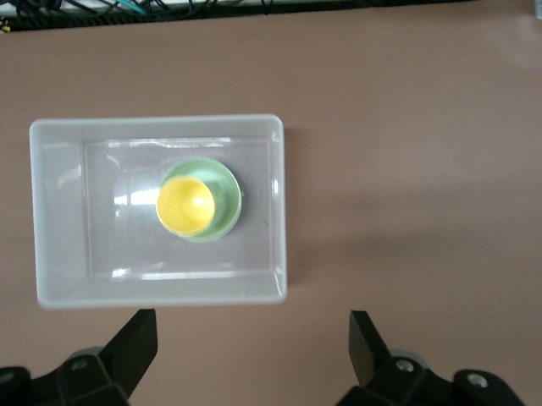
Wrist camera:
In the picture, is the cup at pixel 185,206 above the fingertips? Yes.
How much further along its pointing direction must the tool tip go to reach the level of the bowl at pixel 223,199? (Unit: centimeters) 29.4 cm.
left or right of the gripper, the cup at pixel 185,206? Left.
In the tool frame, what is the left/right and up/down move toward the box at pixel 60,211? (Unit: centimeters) Left: 29.1 cm; up: 2.9 cm.
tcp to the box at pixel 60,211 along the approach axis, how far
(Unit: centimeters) 29.8 cm.
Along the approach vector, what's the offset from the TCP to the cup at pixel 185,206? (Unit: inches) 11.2 in.
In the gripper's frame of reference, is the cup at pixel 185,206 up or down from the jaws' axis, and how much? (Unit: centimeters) Up: 3.7 cm.
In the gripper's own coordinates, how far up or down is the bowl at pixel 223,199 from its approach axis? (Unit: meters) Up: 0.047 m.
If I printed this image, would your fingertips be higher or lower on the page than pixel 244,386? Higher.
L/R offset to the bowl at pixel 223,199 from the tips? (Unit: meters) Left: 0.060 m.
